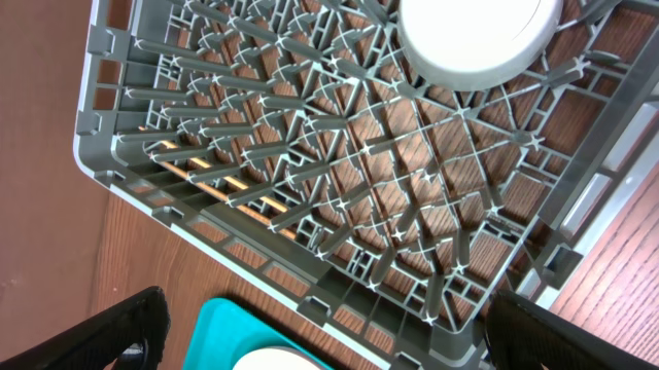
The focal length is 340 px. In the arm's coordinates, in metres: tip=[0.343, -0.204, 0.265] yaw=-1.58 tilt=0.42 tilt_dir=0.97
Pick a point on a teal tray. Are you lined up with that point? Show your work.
Teal tray: pixel (232, 333)
Where the gripper would land: (419, 170)
Error right in the picture ≈ -0.248 m
Error up in the picture ≈ -0.254 m
Picture right, in the arm's axes = (cos(yaw), sin(yaw)) = (cos(-1.58), sin(-1.58)) = (-0.009, -1.000)
Picture up, in the arm's axes = (-sin(yaw), cos(yaw)) = (1.000, -0.009)
Move = error right × picture right + error up × picture up = -0.248 × (-0.009, -1.000) + (-0.254) × (1.000, -0.009) = (-0.252, 0.250) m
Target = tip + move = (0.343, -0.204) + (-0.252, 0.250) = (0.091, 0.046) m
Length of the move = √((-0.252)² + 0.250²) = 0.355 m
Lined up (within 0.02 m)? 0.355 ≥ 0.02, so no
